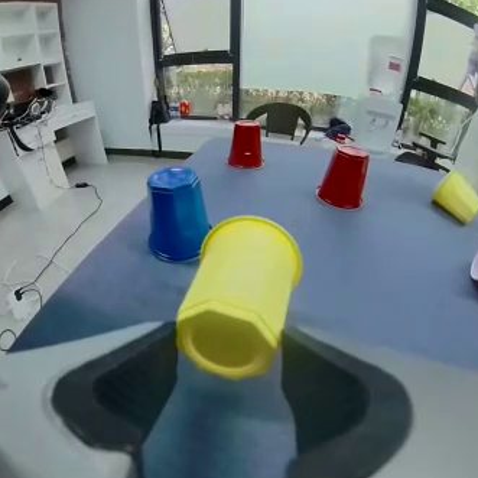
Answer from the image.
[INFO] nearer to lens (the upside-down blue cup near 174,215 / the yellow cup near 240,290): The yellow cup
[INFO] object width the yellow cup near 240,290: 4.7cm
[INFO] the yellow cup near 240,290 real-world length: 8.4cm
